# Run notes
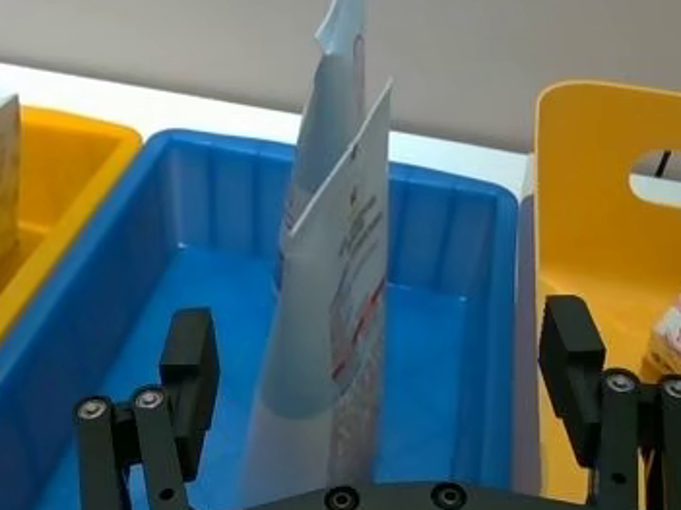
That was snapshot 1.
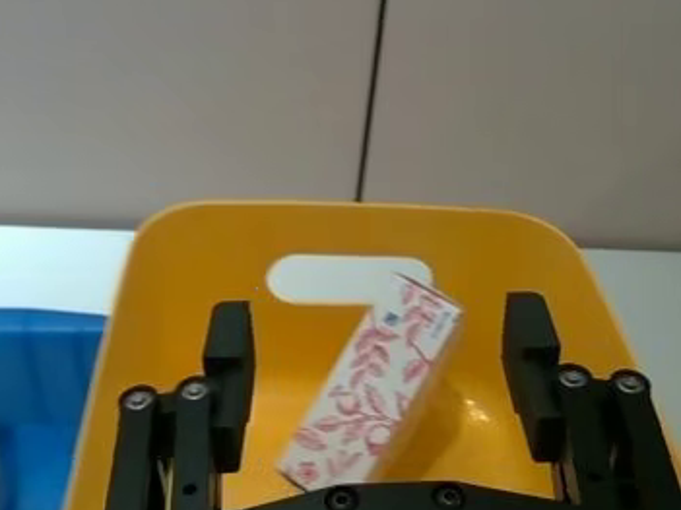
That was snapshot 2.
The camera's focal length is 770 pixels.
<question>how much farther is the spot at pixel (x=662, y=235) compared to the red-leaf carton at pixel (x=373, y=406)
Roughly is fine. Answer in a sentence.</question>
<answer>The gap is 23 cm.</answer>
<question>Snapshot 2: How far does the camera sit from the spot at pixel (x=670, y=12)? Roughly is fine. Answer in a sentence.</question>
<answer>It's 43 cm away.</answer>
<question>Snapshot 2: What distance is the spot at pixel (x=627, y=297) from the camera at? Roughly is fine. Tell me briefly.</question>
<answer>Somewhere near 51 cm.</answer>
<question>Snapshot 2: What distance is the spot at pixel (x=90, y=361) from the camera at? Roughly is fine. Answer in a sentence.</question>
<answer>Its depth is about 35 cm.</answer>
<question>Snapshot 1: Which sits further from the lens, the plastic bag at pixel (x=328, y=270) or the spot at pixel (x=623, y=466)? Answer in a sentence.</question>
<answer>The plastic bag at pixel (x=328, y=270) is the more distant one.</answer>
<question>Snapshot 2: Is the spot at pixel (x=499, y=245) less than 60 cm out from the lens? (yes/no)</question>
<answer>Yes.</answer>
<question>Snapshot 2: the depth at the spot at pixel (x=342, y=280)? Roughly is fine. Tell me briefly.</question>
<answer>Close to 49 cm.</answer>
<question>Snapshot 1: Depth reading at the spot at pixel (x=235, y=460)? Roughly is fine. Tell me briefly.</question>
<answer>Close to 32 cm.</answer>
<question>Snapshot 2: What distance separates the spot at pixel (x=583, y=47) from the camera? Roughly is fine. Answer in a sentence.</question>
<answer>The spot at pixel (x=583, y=47) sits about 45 cm away.</answer>
